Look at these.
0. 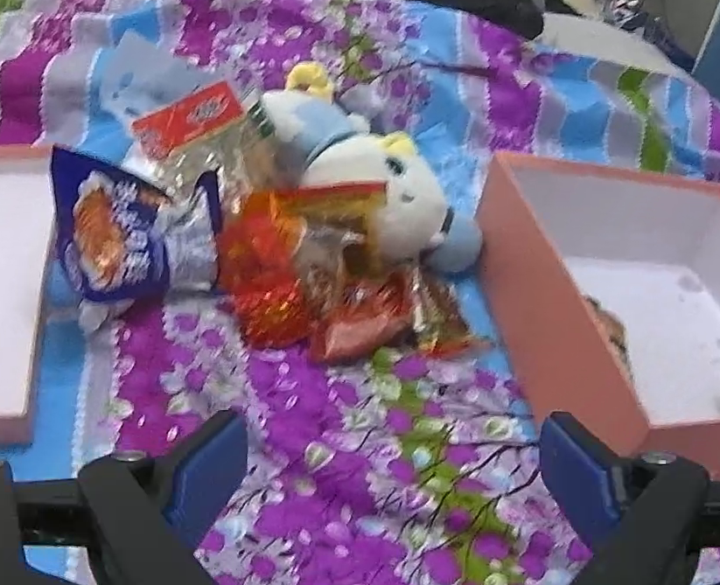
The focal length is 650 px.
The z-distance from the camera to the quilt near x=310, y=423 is 45 cm.
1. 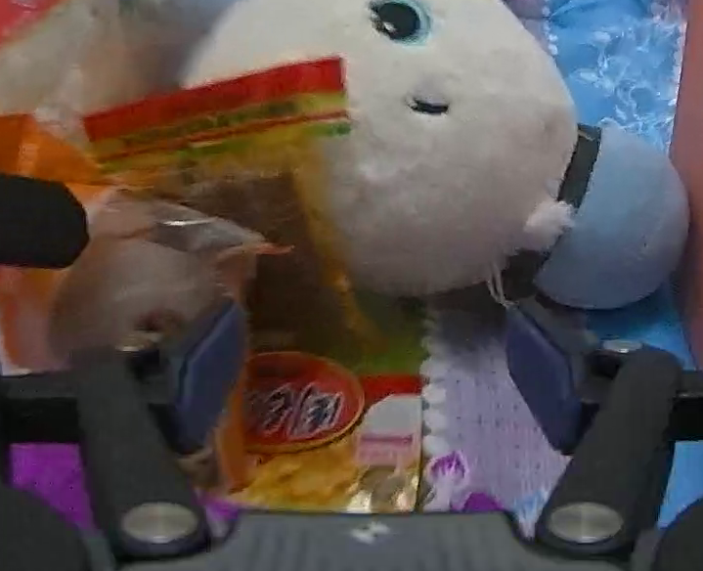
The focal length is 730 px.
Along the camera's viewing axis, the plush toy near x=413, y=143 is 20 cm out.
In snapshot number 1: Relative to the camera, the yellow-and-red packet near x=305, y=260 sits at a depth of 21 cm.
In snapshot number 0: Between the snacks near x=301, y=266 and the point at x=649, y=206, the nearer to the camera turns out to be the snacks near x=301, y=266.
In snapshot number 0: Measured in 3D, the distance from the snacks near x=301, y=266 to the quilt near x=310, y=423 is 14 cm.
